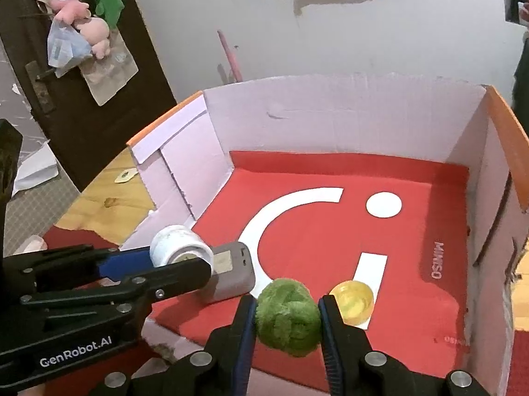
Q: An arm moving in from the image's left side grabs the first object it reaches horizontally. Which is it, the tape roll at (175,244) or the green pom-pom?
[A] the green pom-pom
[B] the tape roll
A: B
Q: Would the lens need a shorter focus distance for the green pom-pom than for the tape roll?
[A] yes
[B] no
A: A
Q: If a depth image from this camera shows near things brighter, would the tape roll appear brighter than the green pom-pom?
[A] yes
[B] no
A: B
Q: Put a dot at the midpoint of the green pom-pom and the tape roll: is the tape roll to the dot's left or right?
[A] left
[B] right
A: A
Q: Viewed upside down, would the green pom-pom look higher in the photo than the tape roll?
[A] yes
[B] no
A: A
